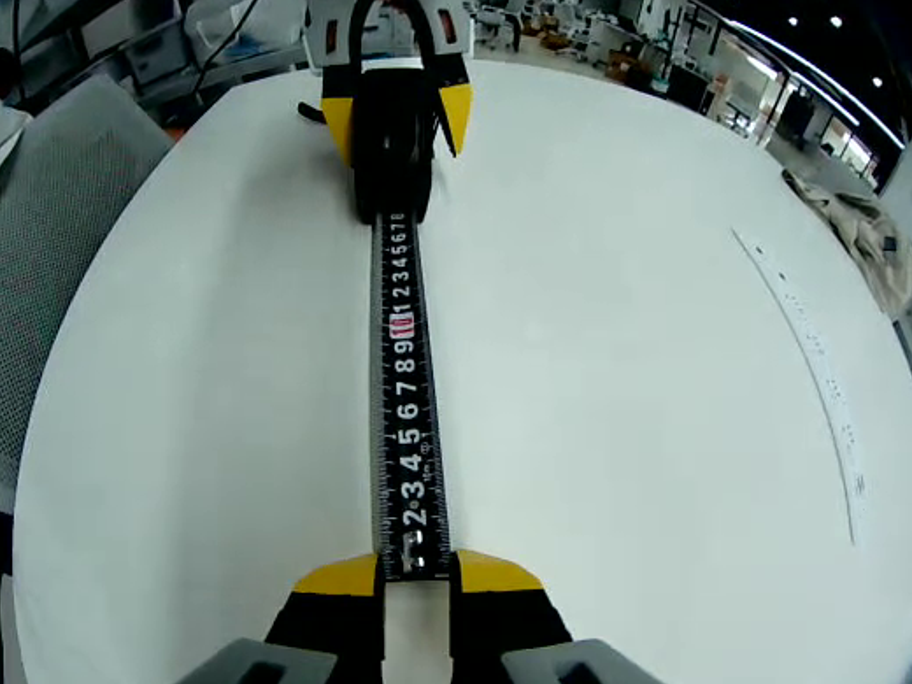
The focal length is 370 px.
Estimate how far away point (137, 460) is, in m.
0.139
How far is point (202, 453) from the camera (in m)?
0.142
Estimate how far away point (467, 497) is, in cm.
13.7
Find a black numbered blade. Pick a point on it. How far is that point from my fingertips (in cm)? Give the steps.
Where the fingertips would meet: at (431, 550), depth ≈ 12.5 cm
Black numbered blade: at (411, 521), depth ≈ 12.0 cm
Forward = object depth − fingertip depth = 12.0 − 12.5 = -0.5 cm
Right of the fingertips ≈ -0.7 cm
Down from the fingertips ≈ -1.4 cm
Straight-line distance = √(forward² + right² + down²) = √((-0.5)² + (-0.7)² + (-1.4)²) = 1.6 cm
